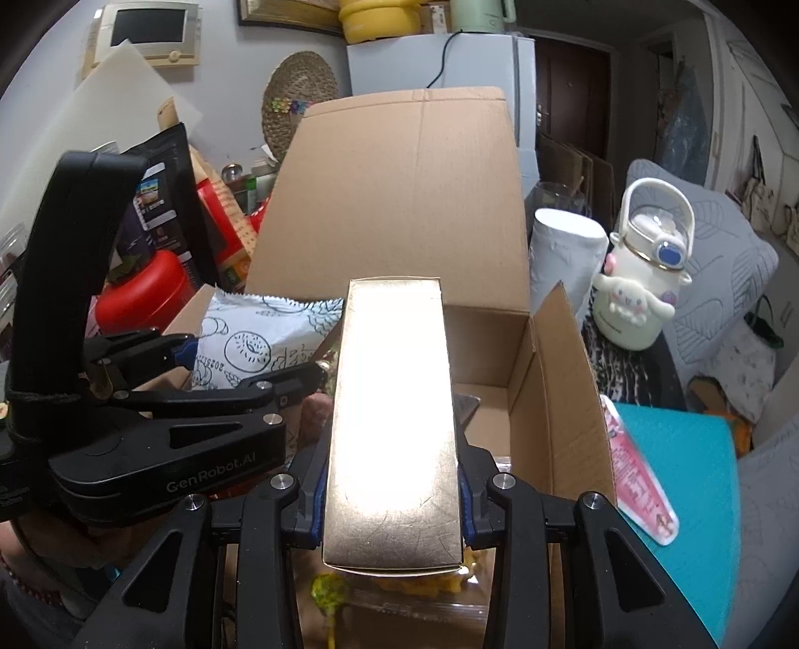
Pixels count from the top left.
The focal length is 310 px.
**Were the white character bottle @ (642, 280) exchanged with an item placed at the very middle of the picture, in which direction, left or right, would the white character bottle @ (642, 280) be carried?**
Left

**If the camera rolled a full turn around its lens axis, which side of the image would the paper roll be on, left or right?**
Right

